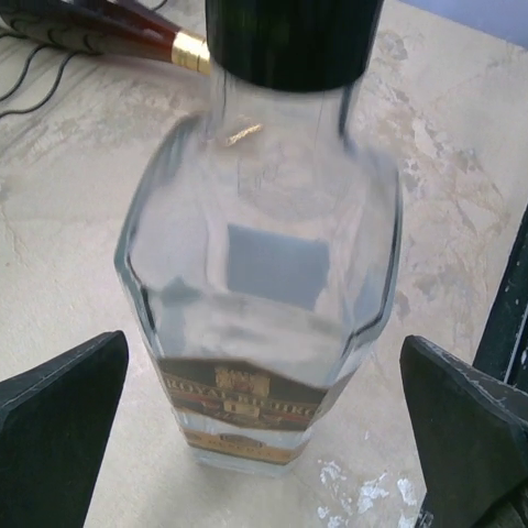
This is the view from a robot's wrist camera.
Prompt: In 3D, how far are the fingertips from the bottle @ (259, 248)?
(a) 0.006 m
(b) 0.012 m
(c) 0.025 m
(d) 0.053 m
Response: d

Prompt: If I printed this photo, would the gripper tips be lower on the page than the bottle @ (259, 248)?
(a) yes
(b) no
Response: a

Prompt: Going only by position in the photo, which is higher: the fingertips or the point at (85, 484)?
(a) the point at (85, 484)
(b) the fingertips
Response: b

